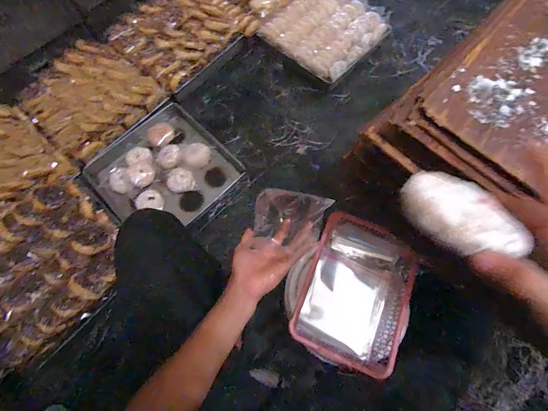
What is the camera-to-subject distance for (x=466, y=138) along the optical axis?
1.023 feet

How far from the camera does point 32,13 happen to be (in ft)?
3.24

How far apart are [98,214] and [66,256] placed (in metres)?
0.15

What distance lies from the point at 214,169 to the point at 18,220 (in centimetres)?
59.3

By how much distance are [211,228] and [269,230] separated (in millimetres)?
544

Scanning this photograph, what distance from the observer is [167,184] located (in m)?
0.99

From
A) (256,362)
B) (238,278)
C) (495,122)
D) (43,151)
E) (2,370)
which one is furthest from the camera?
(43,151)

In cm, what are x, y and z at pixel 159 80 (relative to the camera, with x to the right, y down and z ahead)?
(-42.4, -45.8, 103.6)

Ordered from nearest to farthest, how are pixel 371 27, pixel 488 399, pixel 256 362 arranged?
pixel 488 399 → pixel 256 362 → pixel 371 27

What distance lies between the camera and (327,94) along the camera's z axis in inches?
45.17

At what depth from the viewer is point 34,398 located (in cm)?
76.1

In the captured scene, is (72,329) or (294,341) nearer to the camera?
(294,341)

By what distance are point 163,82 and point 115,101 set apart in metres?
0.19

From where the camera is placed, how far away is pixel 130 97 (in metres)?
0.99

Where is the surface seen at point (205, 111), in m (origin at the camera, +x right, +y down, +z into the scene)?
(-0.275, -0.375, 1.132)

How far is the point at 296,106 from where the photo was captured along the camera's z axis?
3.798 ft

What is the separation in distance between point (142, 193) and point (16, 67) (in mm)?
703

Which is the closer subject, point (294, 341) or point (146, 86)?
point (294, 341)

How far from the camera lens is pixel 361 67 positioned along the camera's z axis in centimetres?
120.1

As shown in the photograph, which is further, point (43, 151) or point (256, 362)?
point (43, 151)

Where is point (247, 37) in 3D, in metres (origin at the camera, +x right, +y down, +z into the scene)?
(-0.111, -0.690, 1.165)

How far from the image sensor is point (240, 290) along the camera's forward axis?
39.9 cm

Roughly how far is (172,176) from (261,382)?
2.302 feet
